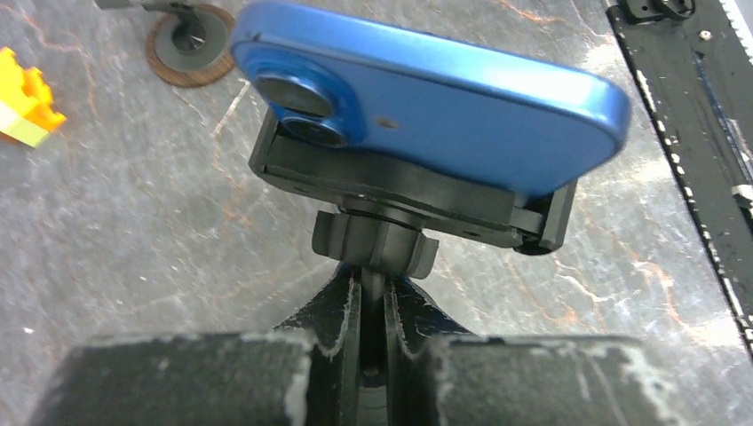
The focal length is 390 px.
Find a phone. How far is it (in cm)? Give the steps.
Position in the image: (500, 119)
Opposite edges: (234, 59), (619, 150)
Apparent size = sqrt((619 - 234)^2 + (150 - 59)^2) = 396 px
True size: about 6.5 cm
Depth = focal length * true size / apparent size = 390 * 6.5 / 396 = 6.4 cm
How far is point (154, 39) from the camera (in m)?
0.37
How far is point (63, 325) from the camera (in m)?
0.31
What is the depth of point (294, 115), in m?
0.08
